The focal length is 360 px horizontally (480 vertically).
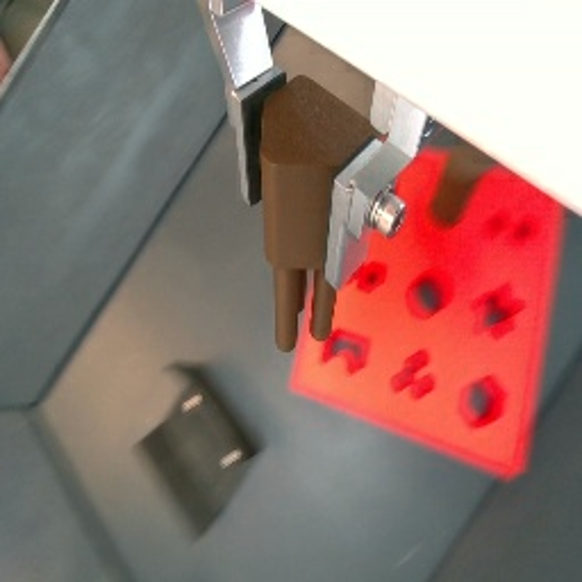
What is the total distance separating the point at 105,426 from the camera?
1.647 ft

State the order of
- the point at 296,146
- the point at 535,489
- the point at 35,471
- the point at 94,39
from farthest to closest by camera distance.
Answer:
the point at 35,471 > the point at 94,39 > the point at 535,489 > the point at 296,146

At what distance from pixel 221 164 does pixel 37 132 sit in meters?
0.23

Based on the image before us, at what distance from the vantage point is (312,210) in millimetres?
122

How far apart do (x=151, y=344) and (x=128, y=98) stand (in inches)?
9.97

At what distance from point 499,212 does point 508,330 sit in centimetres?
9.3

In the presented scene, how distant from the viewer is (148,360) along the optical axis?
0.50 m

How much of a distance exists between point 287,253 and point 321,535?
0.36 m

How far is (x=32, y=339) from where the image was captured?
507 mm

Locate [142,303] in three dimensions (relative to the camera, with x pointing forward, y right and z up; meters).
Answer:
(0.514, -0.207, -0.013)

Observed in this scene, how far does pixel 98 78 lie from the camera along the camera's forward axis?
458mm

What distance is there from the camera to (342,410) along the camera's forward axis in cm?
42.7

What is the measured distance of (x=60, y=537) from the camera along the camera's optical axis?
46.1 centimetres

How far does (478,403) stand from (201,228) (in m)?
0.39

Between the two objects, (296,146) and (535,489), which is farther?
(535,489)

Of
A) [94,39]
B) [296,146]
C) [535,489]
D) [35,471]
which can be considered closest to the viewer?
[296,146]

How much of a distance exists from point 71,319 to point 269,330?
0.976ft

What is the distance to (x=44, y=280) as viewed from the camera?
0.49 meters

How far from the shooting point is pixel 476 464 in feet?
1.26

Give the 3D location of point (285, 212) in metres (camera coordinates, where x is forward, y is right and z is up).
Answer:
(0.123, 0.000, 0.020)

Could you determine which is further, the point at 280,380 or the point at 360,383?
the point at 280,380

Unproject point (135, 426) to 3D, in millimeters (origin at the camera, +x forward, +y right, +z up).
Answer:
(491, -207, -141)

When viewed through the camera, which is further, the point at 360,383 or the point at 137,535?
the point at 137,535
